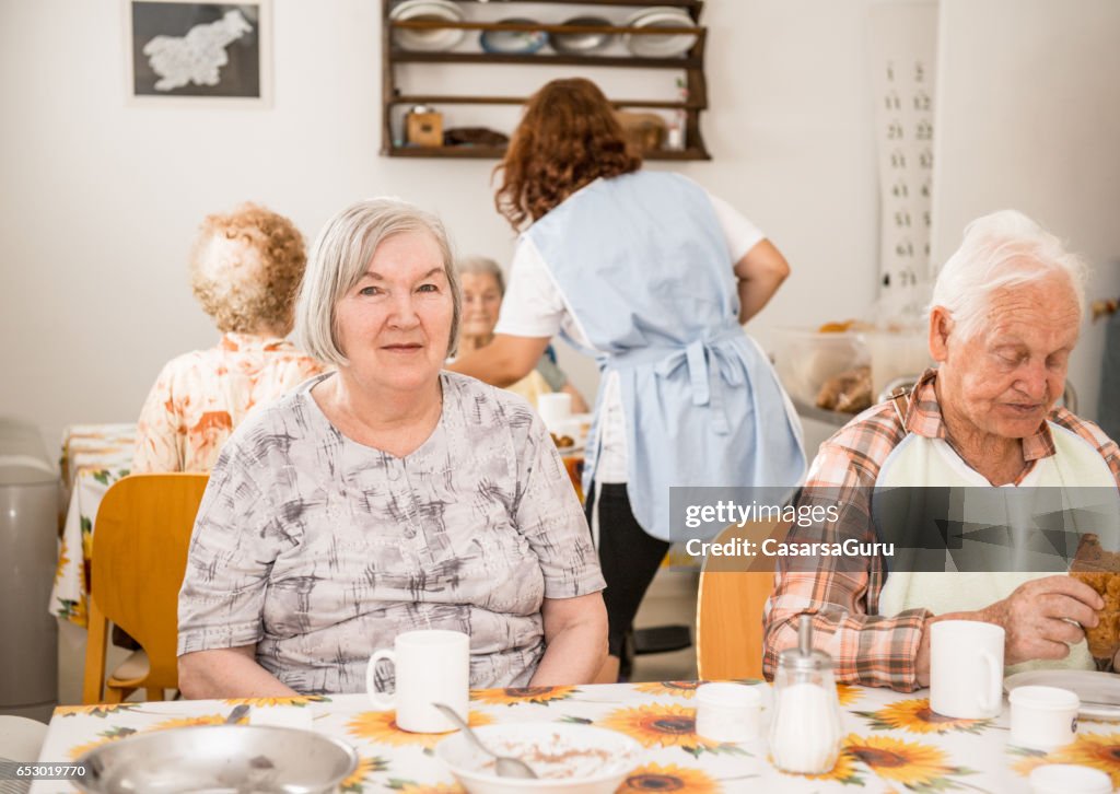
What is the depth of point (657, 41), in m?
4.246
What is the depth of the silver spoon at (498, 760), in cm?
99.2
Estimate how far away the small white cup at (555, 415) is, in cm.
311.5
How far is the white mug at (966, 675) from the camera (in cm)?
120.1
